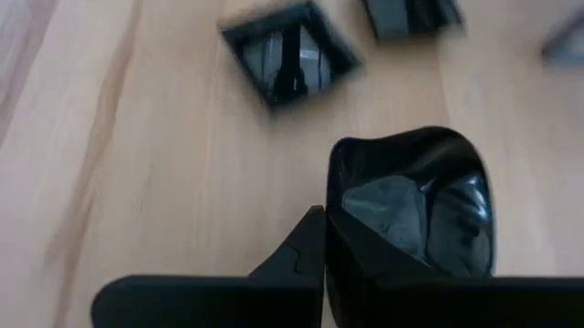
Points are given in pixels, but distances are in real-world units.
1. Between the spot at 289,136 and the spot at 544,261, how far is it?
about 0.144 metres
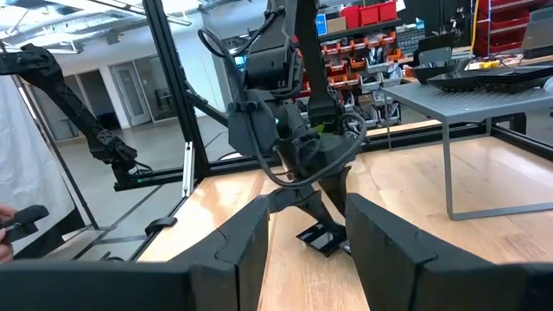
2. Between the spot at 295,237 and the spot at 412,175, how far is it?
about 0.265 metres
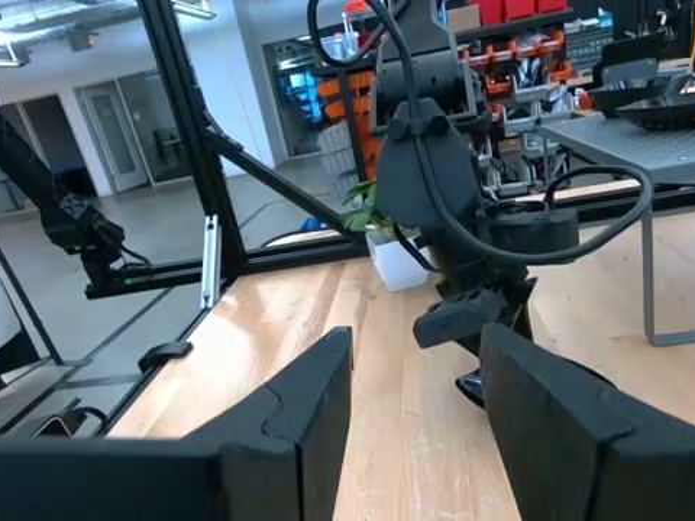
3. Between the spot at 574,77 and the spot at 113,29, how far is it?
about 4.042 metres
